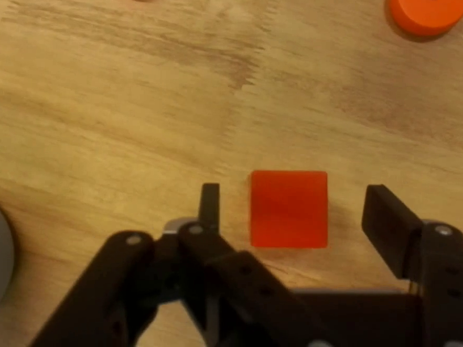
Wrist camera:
[request] Check whether the orange block at pixel 289,209 measures more than 2 centimeters from side to side.
[A] No
[B] Yes
[reply] [B]
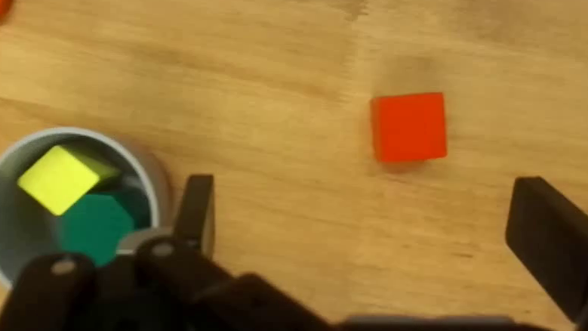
[request] Check whether the yellow block at pixel 58,180 measures more than 1 centimeter from side to side.
[A] Yes
[B] No
[reply] [A]
